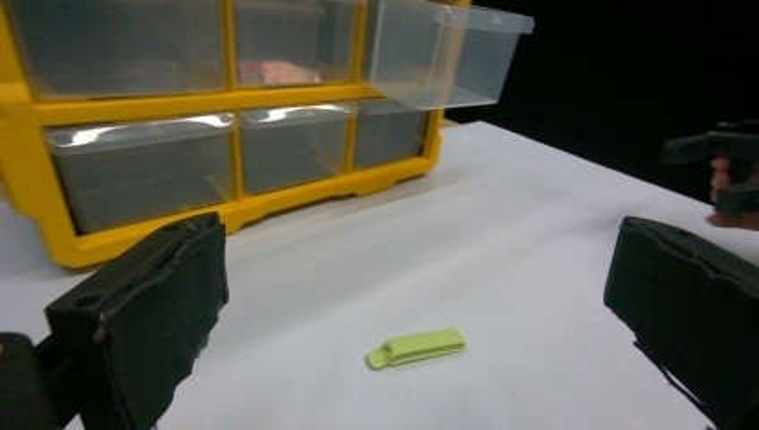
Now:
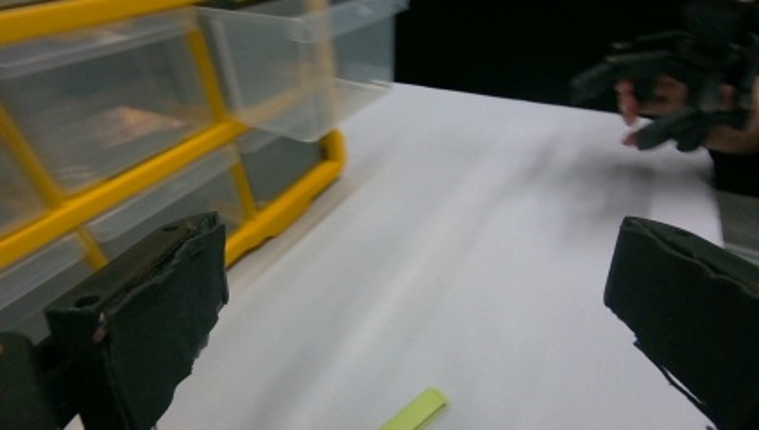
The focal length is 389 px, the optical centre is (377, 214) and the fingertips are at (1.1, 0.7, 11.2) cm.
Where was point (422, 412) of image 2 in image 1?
[438, 341]
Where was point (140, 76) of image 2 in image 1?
[307, 36]
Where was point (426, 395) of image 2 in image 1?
[447, 332]
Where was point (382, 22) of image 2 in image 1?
[506, 35]
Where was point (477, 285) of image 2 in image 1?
[520, 282]
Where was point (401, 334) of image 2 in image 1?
[441, 290]
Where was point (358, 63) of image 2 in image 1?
[476, 72]
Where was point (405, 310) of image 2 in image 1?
[450, 277]
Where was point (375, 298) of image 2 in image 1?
[427, 261]
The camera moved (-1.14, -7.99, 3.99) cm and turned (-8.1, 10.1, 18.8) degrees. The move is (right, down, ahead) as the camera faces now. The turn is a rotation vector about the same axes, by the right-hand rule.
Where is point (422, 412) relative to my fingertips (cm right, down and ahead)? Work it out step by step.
Match in image 1: (438, 341)
Lens distortion: small
With the camera's turn undone = (438, 341) rotated by (8.1, -10.1, -18.8) degrees = (396, 268)
Shift in y = 268 - 412 = -144 px
Pixels from centre = 268 - 214 = 54 px
Depth = (focal length * move down - pixels from centre * move ahead) / shift = (389 * (-7.99) - 54 * 3.99) / (-144) = (-3108.11 - 215.46) / (-144) = -3323.57 / (-144) = 23.1 cm
Right of the camera = (x - centre x) * depth / focal length = (422 - 377) * 23.1 / 389 = 2.7 cm
Down from the camera = (y - centre y) * depth / focal length = (412 - 214) * 23.1 / 389 = 11.8 cm
From the fingertips = (right, down, depth) - fingertips = (2.7, 11.8, 23.1) - (1.1, 0.7, 11.2) = (1.6, 11.1, 11.9) cm
Between the fingers? no
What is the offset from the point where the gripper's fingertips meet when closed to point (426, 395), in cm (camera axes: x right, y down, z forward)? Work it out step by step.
Match in image 1: (447, 332)
Lens distortion: small
With the camera's turn undone = (447, 332) rotated by (8.1, -10.1, -18.8) degrees = (402, 257)
Shift in y = 257 - 395 = -138 px
Pixels from centre = 257 - 214 = 43 px
Depth = (focal length * move down - pixels from centre * move ahead) / shift = (389 * (-7.99) - 43 * 3.99) / (-138) = (-3108.11 - 171.57) / (-138) = -3279.68 / (-138) = 23.8 cm
Right of the camera = (x - centre x) * depth / focal length = (426 - 377) * 23.8 / 389 = 3.0 cm
Down from the camera = (y - centre y) * depth / focal length = (395 - 214) * 23.8 / 389 = 11.1 cm
From the fingertips = (right, down, depth) - fingertips = (3.0, 11.1, 23.8) - (1.1, 0.7, 11.2) = (1.9, 10.4, 12.6) cm
Between the fingers? no
